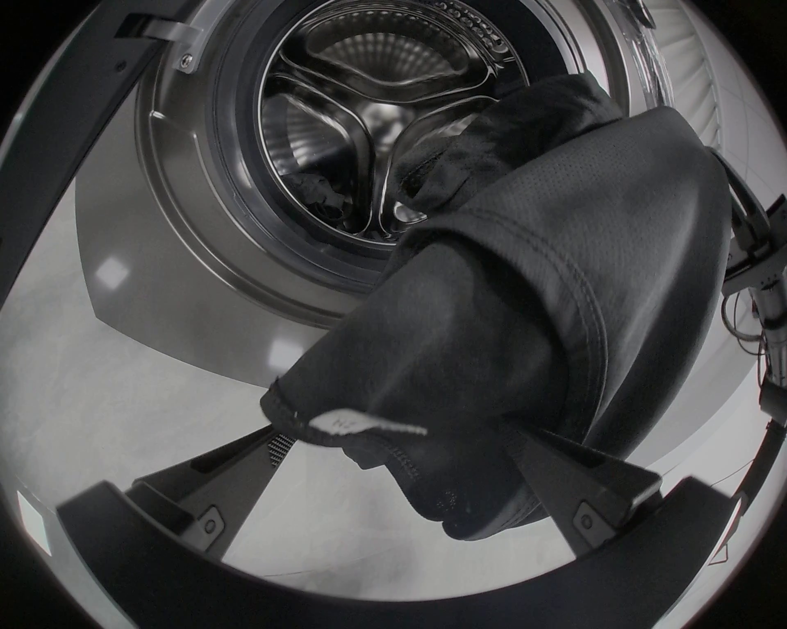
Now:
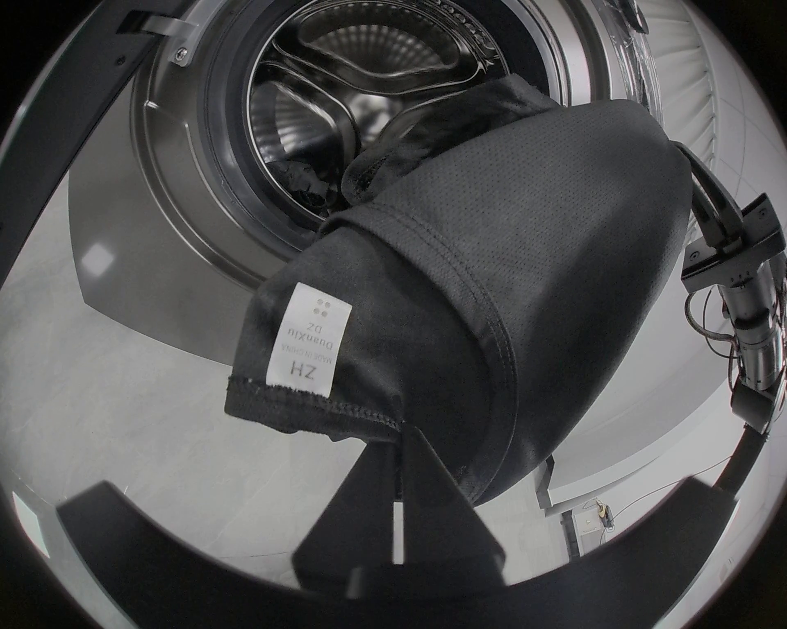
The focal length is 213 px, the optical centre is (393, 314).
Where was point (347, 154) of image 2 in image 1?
[361, 166]
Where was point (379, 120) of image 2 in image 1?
[392, 130]
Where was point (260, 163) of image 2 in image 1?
[274, 175]
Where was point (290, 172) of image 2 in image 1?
[304, 184]
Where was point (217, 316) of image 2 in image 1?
[232, 333]
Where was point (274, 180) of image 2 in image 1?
[289, 193]
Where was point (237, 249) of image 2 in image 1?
[252, 265]
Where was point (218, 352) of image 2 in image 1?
[233, 369]
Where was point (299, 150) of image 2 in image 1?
[312, 163]
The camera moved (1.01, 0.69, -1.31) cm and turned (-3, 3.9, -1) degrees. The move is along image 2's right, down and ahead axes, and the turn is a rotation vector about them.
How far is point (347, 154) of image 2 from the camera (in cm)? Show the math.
In image 1: (361, 166)
Lens distortion: too large to triangulate
Depth by eye: about 36.0 cm
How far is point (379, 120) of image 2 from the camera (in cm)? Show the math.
In image 1: (392, 130)
Lens distortion: too large to triangulate
Depth by eye: about 31.3 cm
